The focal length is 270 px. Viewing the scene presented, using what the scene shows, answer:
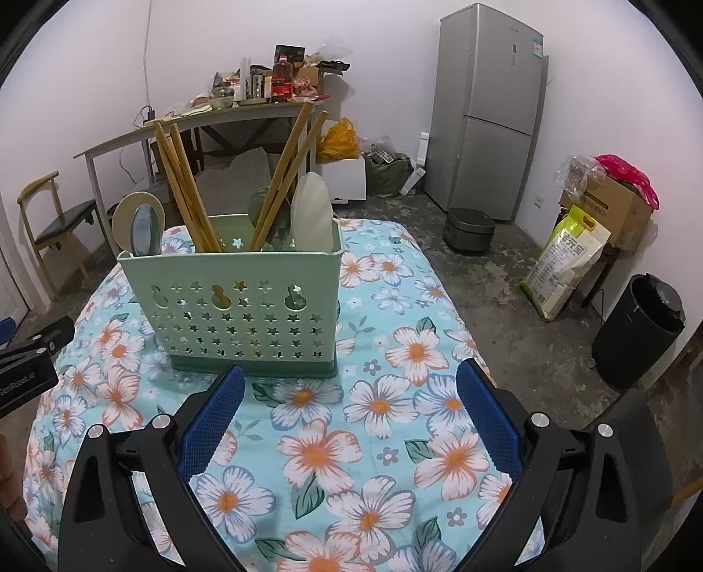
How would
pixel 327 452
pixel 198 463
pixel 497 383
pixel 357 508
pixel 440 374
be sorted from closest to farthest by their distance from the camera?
pixel 198 463 → pixel 357 508 → pixel 327 452 → pixel 440 374 → pixel 497 383

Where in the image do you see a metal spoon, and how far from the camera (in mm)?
(147,231), 191 mm

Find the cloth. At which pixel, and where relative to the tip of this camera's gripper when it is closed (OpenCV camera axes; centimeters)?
[396,418], offset (4.2, 7.9, 9.4)

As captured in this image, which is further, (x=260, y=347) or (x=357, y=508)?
(x=260, y=347)

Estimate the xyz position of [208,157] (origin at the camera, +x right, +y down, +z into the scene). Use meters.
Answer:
(-0.831, -0.795, 1.320)

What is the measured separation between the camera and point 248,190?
1377mm

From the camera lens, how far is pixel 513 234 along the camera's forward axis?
1.714 metres

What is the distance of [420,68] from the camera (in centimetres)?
155.1

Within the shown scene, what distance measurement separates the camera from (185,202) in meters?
0.190

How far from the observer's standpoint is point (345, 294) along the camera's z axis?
12.92 inches

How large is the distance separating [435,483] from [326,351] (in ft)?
0.505

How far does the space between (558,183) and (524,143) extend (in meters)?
0.653

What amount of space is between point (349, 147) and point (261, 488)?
75.49 inches

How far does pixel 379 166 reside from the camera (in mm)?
1787

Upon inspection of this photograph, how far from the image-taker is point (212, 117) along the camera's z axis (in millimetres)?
740

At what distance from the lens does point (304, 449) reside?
0.650ft

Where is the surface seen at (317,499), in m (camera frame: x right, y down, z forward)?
(-0.024, 0.162, 0.164)

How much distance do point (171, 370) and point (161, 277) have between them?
0.124 metres

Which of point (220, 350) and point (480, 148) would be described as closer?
point (220, 350)
